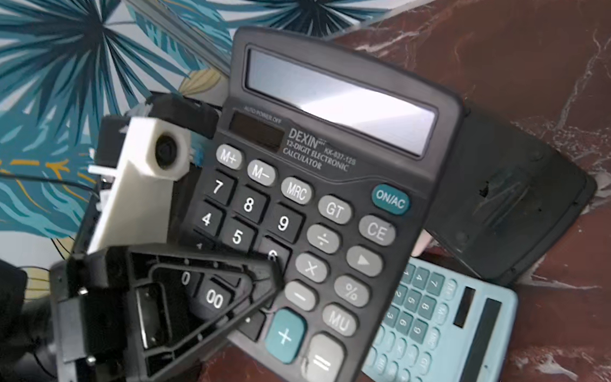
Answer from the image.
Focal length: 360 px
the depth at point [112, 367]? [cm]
17.9

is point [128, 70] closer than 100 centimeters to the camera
Yes

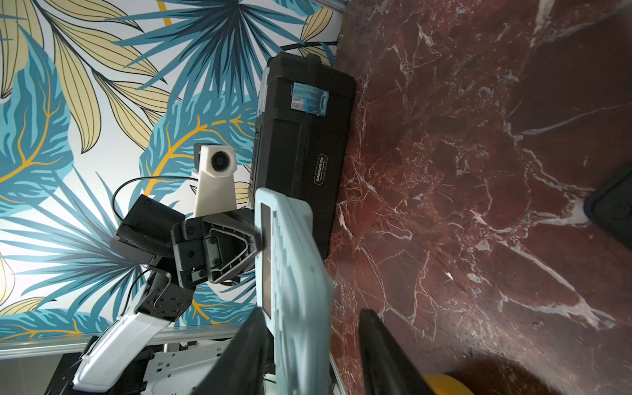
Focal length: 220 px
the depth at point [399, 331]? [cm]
30.6

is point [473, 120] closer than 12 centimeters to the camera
No

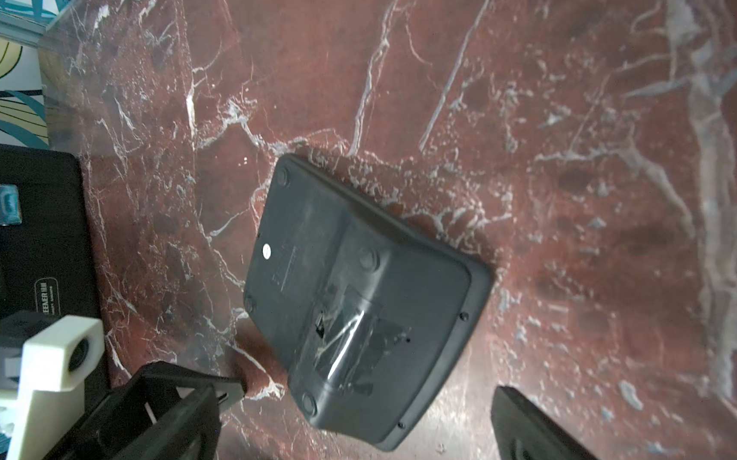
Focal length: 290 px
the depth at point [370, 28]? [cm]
15.8

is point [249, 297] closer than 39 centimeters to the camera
Yes

